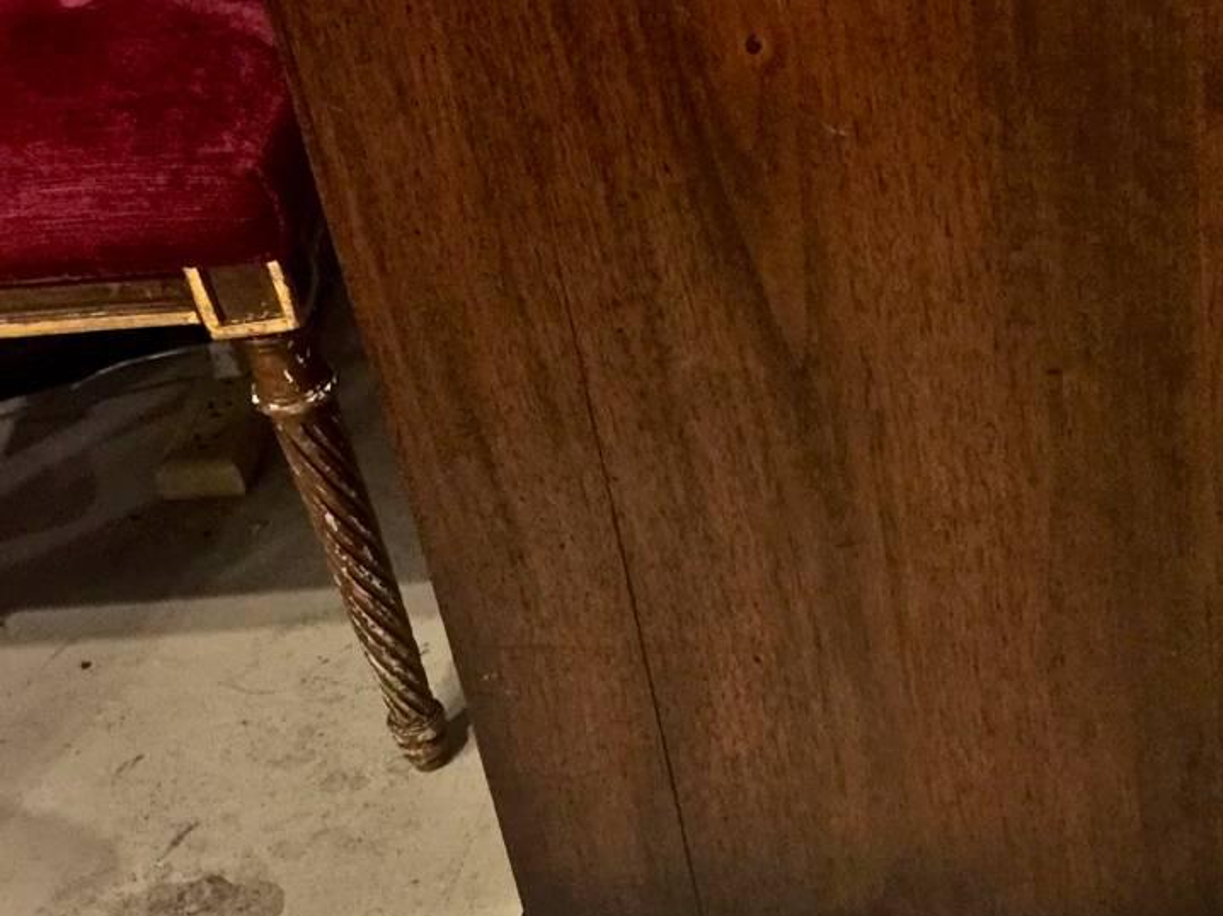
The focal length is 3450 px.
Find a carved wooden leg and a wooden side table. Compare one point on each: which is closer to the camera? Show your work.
Carved wooden leg: at (348, 532), depth ≈ 179.1 cm
Wooden side table: at (1077, 184), depth ≈ 134.3 cm
Depths: 134.3 < 179.1
Closer: wooden side table
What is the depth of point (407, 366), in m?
1.42
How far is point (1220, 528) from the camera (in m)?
1.44
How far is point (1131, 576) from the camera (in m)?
1.46
